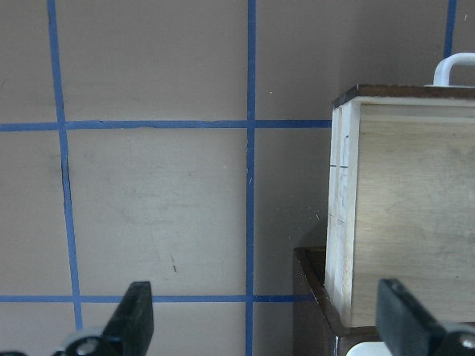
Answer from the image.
To point right at the white handle, the image-frame shift for the gripper is up.
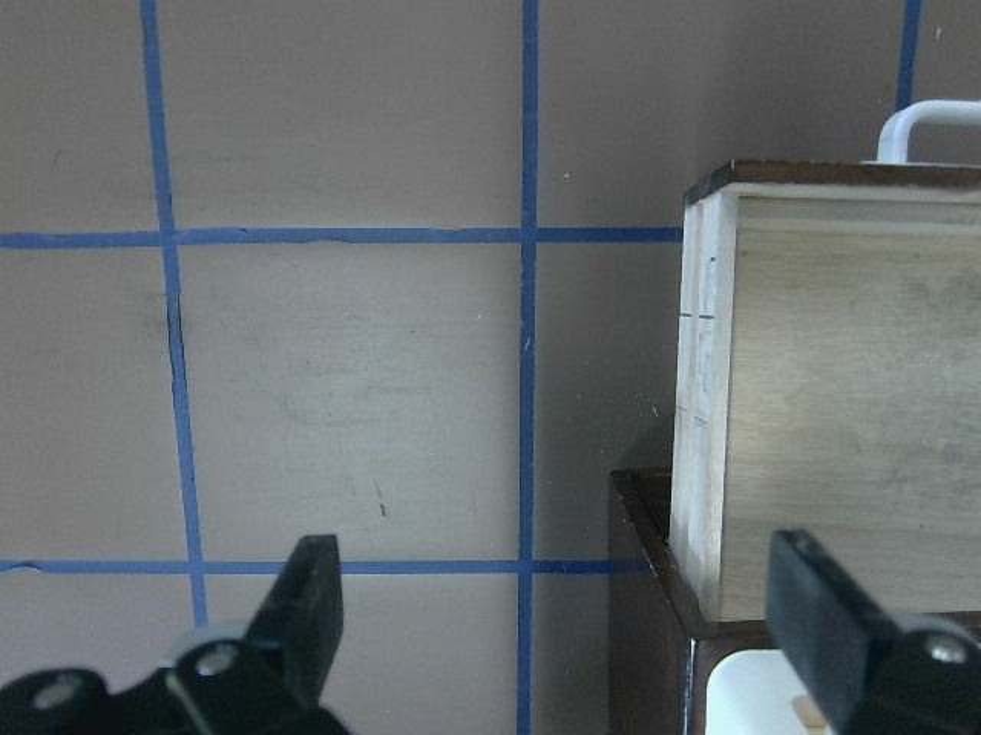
To point right at the white handle, the image-frame shift for the gripper is up.
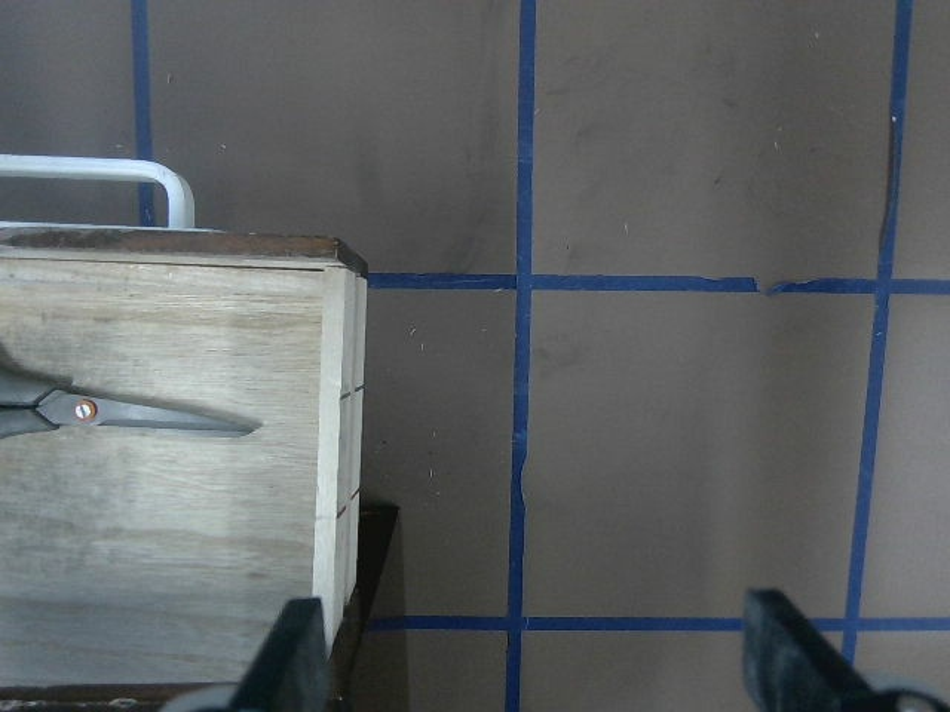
To point right at the white handle, the image-frame shift for the gripper is up.
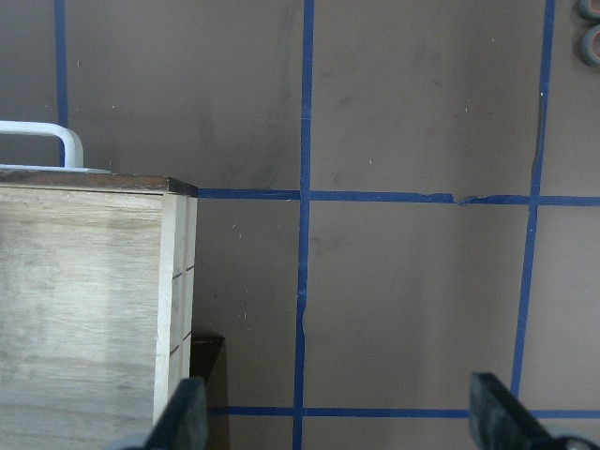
To point right at the white handle, the image-frame shift for the gripper is up.
